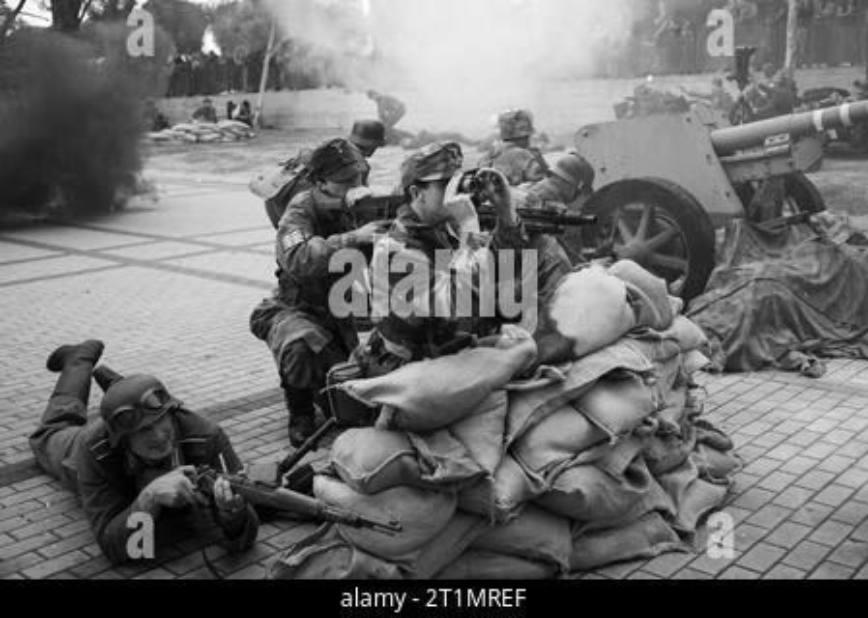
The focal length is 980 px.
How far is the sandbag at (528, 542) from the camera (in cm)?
333.8
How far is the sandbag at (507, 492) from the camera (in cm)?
324.4
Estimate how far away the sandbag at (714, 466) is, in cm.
414.8
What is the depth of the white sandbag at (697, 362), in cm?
438.7
